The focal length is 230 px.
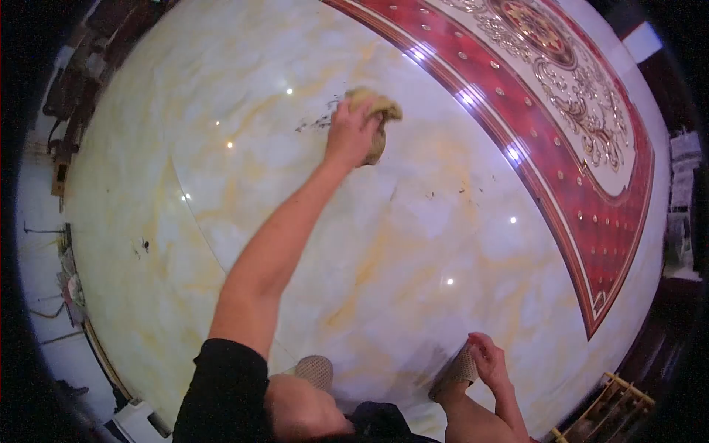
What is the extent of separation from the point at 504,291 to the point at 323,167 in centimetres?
56.3

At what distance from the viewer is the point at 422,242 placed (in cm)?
52.8

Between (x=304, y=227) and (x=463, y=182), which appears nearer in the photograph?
(x=304, y=227)

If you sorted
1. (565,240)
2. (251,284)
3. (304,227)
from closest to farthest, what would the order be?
(251,284) → (304,227) → (565,240)

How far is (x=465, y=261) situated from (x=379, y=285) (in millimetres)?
226

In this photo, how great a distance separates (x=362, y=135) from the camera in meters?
0.347

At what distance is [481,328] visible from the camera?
1.696 ft

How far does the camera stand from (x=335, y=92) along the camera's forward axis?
534mm

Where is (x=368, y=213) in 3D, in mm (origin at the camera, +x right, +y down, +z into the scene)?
(12, -14, 525)

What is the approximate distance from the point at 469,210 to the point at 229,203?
634mm

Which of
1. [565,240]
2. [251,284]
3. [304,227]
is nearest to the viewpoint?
[251,284]

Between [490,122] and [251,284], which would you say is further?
[490,122]

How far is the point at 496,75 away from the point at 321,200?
2.227 feet

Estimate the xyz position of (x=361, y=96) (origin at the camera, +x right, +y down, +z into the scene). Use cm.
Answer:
(-0.3, -21.8, 36.0)

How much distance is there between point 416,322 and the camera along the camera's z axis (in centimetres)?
52.2

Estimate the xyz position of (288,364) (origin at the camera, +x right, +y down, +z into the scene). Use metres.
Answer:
(-0.206, 0.400, 0.509)

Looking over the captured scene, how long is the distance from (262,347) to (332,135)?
319mm

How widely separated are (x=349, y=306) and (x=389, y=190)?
0.972ft

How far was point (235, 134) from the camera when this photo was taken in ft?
1.832

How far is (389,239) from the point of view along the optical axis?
1.732 feet

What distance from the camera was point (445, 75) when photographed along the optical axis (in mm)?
512

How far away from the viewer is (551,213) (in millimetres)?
497
